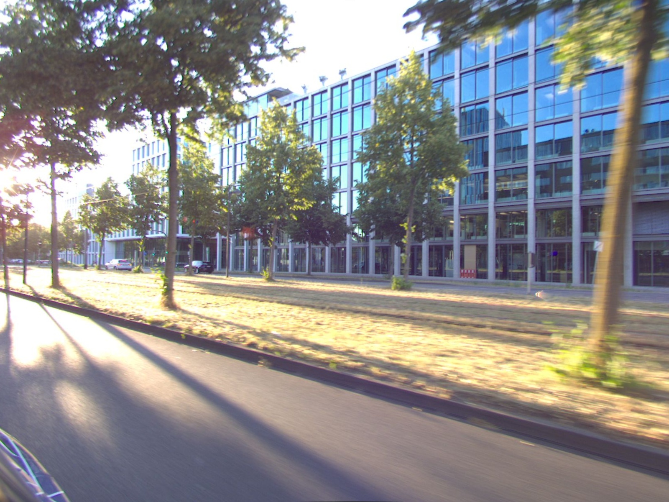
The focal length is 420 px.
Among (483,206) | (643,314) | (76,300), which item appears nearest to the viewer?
(643,314)

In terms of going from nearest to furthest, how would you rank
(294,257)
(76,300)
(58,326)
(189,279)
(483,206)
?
(58,326) → (76,300) → (189,279) → (483,206) → (294,257)

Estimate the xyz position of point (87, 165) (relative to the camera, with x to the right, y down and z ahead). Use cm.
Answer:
(-928, -313, 1612)

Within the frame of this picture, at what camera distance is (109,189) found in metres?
47.0

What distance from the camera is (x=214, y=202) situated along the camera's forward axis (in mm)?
31262

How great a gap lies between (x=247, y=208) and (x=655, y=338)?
146 ft

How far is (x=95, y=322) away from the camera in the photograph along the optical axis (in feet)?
31.7

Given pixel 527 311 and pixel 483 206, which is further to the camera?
pixel 483 206

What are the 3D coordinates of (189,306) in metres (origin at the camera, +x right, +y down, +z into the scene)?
(-4.23, 1.59, 12.38)

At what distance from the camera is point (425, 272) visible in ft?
147

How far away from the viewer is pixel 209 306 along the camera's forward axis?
12469 mm

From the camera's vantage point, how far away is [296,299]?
545 inches

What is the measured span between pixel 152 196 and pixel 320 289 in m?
25.7

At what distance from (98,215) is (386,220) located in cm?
3169

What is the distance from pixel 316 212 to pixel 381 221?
8.17 metres

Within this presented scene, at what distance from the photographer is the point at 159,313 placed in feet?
30.9

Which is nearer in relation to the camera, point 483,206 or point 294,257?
point 483,206

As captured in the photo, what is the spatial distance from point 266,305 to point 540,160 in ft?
110

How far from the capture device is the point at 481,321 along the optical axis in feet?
29.7

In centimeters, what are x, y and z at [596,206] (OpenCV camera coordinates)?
(2283, -379, 3543)

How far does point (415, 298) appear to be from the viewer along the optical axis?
15553 millimetres

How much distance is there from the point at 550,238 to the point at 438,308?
103 feet

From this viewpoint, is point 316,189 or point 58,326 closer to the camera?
point 58,326
